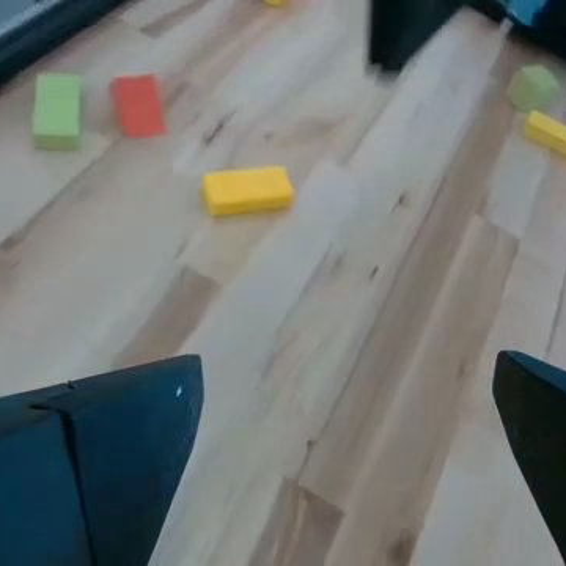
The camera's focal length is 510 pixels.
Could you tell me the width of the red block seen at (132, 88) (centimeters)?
roughly 3.2cm

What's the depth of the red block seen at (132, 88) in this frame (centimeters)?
roughly 37.9cm

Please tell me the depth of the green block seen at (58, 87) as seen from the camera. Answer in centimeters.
roughly 36.8cm

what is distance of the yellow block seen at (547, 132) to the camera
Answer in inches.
roughly 19.0in

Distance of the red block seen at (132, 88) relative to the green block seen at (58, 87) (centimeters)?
roughly 5.2cm

